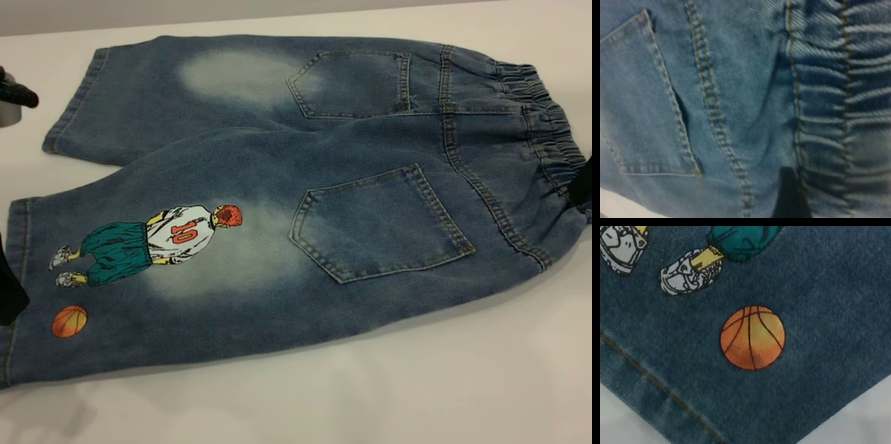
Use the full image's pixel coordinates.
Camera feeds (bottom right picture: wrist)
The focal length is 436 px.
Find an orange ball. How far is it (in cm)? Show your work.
Position in the image: (753, 338)
Opposite edges: (730, 361), (776, 315)
Size in the image = sqrt((776 - 730)^2 + (361 - 315)^2) = 65 px
Actual size: about 2.8 cm
Distance from the camera = focal length * actual size / size in the image = 436 * 2.8 / 65 = 18.8 cm
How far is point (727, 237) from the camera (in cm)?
17.7
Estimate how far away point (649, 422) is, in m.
0.197
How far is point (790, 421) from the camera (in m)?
0.204
